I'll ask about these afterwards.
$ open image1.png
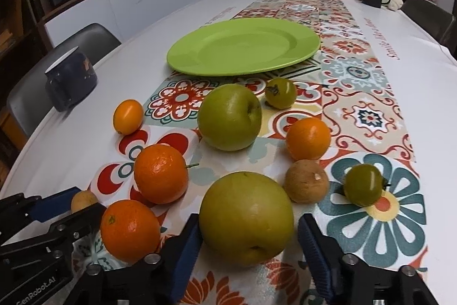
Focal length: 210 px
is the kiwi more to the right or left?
right
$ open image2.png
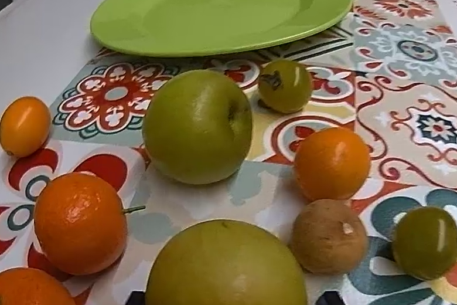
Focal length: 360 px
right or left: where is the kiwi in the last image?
right
